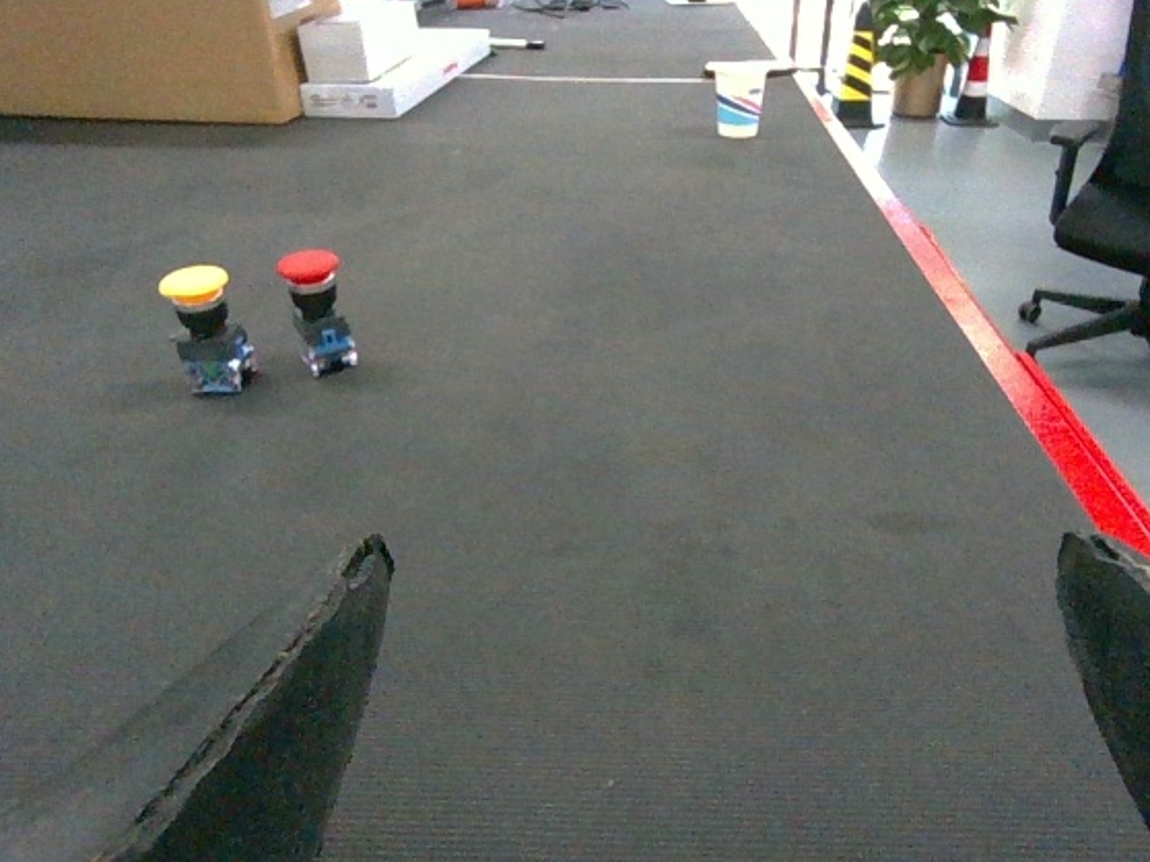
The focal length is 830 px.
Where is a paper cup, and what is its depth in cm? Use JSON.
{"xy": [738, 83], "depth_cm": 107.3}
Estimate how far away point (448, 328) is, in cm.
62.3
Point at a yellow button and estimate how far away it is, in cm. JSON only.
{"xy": [192, 285], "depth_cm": 50.0}
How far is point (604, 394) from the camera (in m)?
0.547
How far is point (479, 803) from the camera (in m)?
0.304
